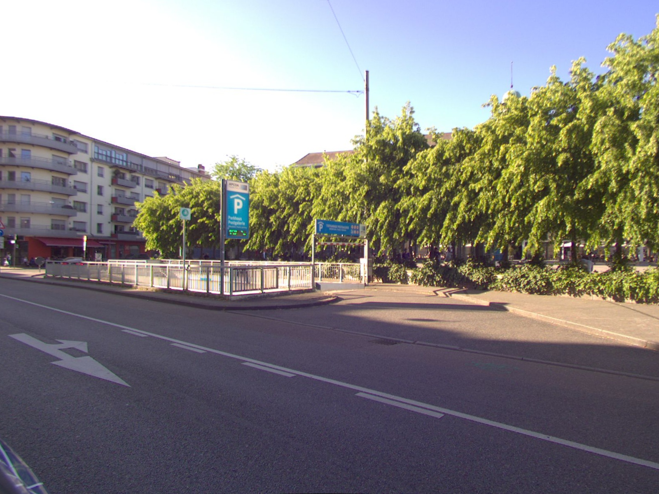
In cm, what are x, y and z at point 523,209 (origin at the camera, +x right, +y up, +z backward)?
(680, 129, -1443)

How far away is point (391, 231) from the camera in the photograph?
1976cm

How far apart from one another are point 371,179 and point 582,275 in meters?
10.1

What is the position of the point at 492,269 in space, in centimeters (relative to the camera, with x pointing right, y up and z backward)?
(645, -86, -1630)

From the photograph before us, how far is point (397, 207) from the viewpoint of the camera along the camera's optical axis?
18.0m

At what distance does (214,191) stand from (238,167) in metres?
24.6

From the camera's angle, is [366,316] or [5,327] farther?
[366,316]

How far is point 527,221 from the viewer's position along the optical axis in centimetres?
1366

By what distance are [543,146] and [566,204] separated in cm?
210

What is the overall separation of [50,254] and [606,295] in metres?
61.9

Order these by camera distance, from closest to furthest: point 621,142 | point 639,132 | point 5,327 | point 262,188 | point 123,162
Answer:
point 5,327, point 639,132, point 621,142, point 262,188, point 123,162

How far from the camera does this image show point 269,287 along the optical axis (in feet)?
48.0

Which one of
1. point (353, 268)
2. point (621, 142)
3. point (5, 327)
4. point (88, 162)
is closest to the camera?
point (5, 327)

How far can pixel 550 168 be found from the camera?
1366 centimetres

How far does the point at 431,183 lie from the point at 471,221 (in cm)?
227

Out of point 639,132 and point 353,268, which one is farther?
point 353,268

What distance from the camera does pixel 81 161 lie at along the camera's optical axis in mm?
58804

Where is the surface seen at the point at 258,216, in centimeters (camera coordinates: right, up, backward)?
(-501, 206, -2878)

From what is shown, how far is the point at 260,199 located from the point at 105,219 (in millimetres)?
45535

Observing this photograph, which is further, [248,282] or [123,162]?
[123,162]

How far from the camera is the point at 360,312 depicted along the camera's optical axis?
11360 mm

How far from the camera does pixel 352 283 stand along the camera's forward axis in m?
22.1

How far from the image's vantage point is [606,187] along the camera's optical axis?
41.3 feet
